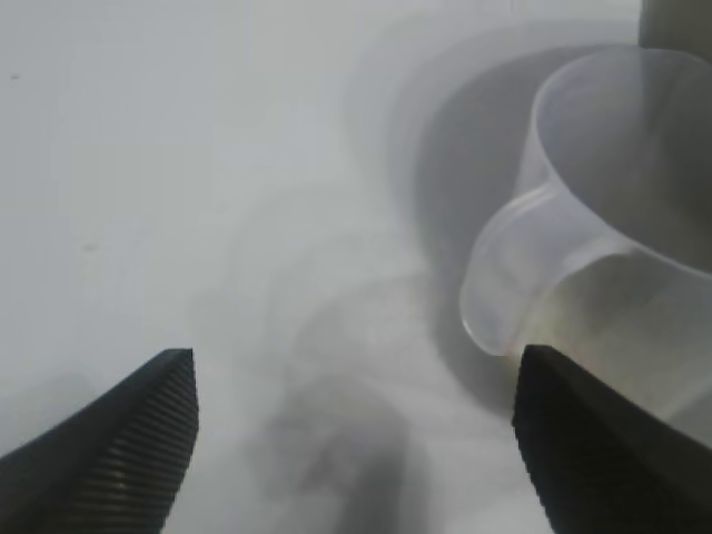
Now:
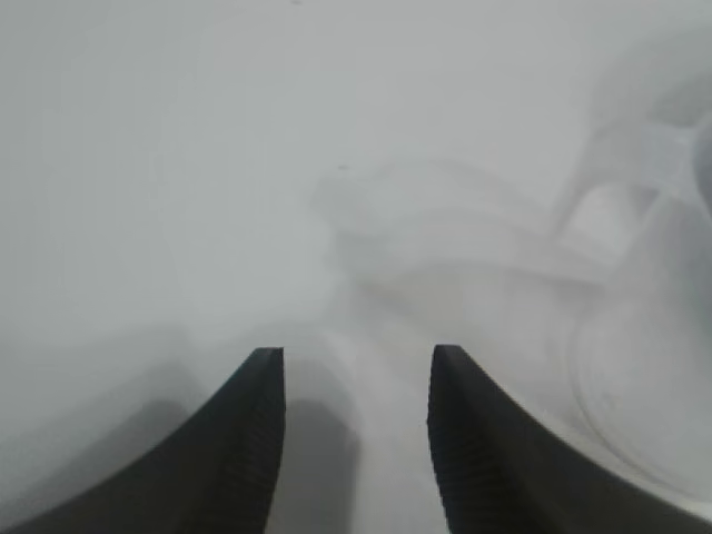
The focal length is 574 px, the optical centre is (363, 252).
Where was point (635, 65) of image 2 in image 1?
[358, 62]
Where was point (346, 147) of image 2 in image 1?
[73, 228]
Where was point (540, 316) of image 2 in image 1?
[315, 344]
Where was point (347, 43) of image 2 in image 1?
[54, 113]
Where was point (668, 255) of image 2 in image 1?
[422, 239]
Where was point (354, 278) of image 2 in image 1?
[108, 374]
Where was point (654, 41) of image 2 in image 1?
[370, 35]
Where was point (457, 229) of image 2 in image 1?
[214, 280]
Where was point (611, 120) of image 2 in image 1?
[345, 122]
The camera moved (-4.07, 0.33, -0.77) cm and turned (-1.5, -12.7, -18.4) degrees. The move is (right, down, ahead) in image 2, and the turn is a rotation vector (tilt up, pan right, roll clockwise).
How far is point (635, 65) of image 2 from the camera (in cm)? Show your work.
Same point in image 1: (358, 62)
Lens distortion: small
With the camera's turn undone = (358, 62) rotated by (1.5, 12.7, 18.4) degrees = (552, 68)
Shift in x = 552 - 635 = -83 px
Pixels from centre = 552 - 363 = 189 px
Depth = (focal length * move right - pixels from centre * move ahead) / shift = (574 * (-4.07) - 189 * (-0.77)) / (-83) = (-2336.18 - (-145.53)) / (-83) = -2190.65 / (-83) = 26.4 cm
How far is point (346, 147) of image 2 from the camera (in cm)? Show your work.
Same point in image 1: (73, 228)
Lens distortion: small
With the camera's turn undone = (73, 228) rotated by (1.5, 12.7, 18.4) degrees = (239, 151)
Shift in x = 239 - 346 = -107 px
Pixels from centre = 239 - 363 = -124 px
Depth = (focal length * move right - pixels from centre * move ahead) / shift = (574 * (-4.07) - (-124) * (-0.77)) / (-107) = (-2336.18 - 95.48) / (-107) = -2431.66 / (-107) = 22.7 cm
